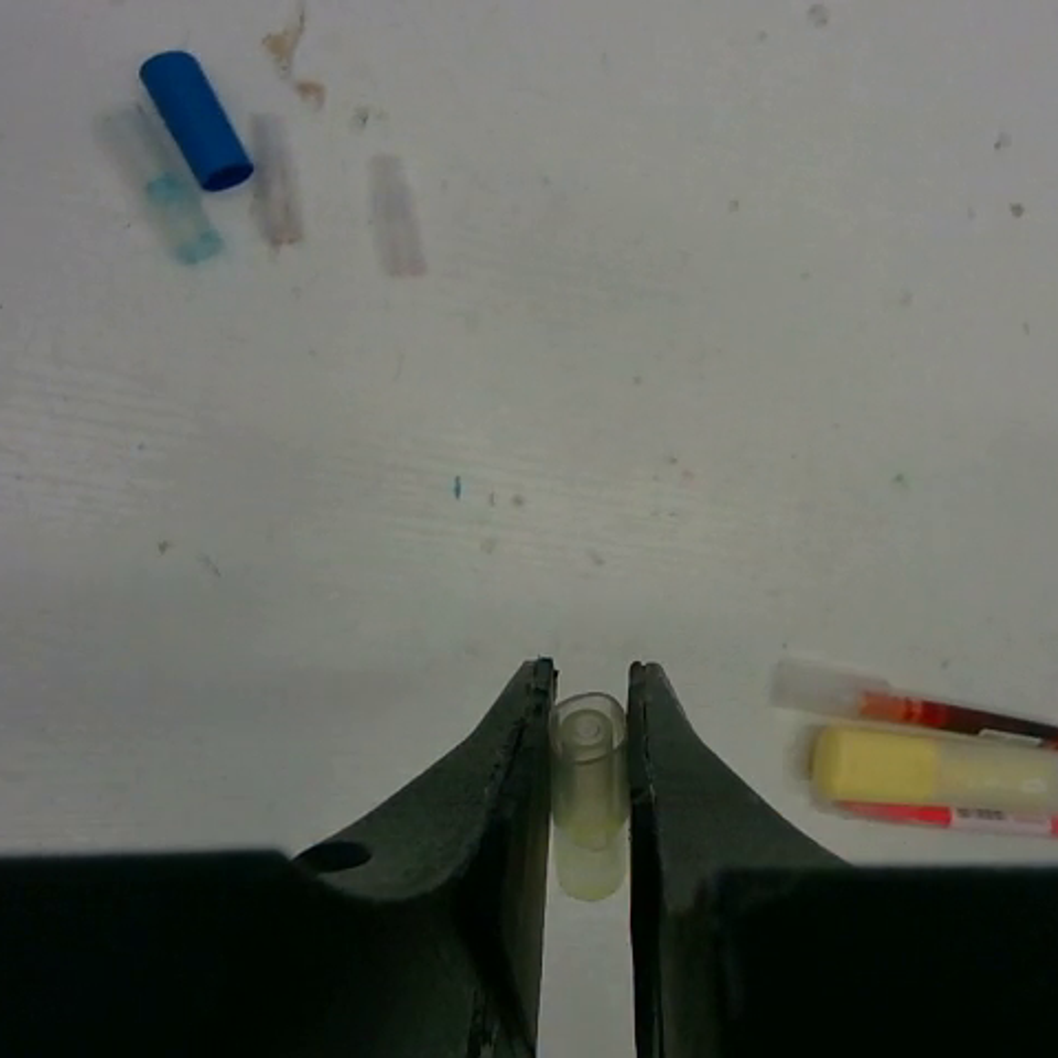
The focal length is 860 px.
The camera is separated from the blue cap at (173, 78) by 21.5 cm.
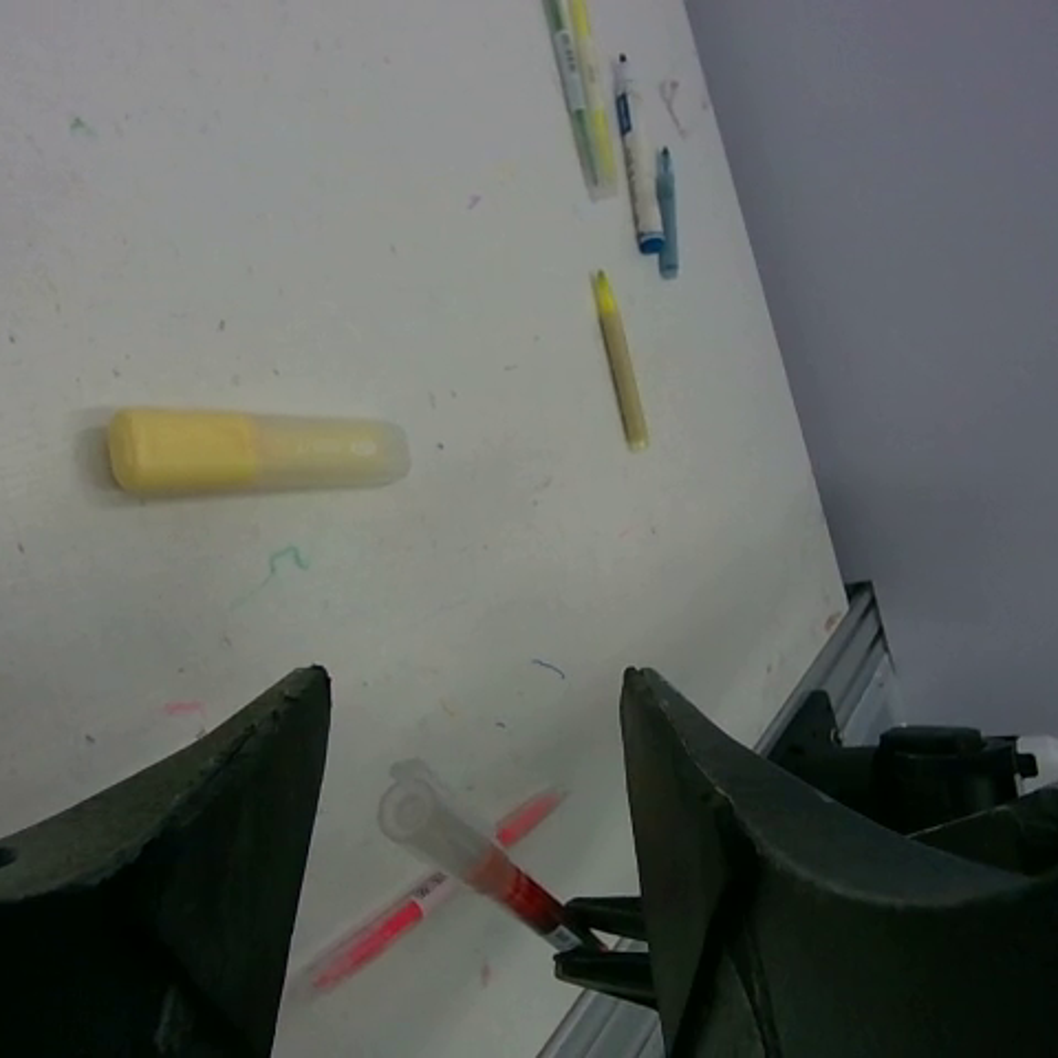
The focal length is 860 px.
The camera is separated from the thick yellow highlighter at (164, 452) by 24.5 cm.
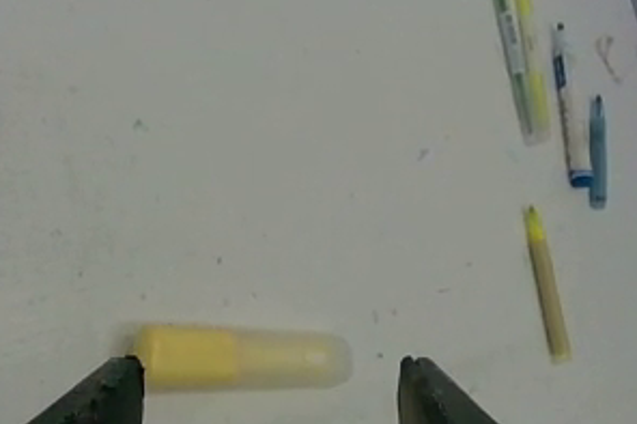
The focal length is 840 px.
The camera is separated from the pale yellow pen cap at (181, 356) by 33.4 cm.
